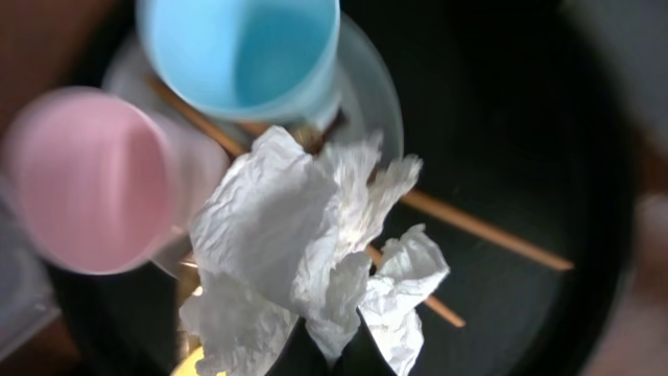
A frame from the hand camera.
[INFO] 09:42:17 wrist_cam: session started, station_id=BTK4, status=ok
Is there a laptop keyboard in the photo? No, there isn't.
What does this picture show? A gripper's dark tips are at some crumpled white paper above a round black tray that holds a pink cup, a blue cup, a plate or shallow dish and thin wooden sticks.
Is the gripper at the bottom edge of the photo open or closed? The gripper's tips look nearly closed, with crumpled white paper at them.
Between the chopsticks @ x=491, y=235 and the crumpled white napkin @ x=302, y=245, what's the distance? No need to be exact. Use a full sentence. Going straight from the chopsticks @ x=491, y=235 to the crumpled white napkin @ x=302, y=245 covers 14 cm.
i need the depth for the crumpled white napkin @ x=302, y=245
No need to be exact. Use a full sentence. In this image, the depth of the crumpled white napkin @ x=302, y=245 is roughly 12 cm.
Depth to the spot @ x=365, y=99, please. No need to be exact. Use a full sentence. The camera sees the spot @ x=365, y=99 at a depth of 20 cm.
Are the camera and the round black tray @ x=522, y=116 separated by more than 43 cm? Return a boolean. False
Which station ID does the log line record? BTK4
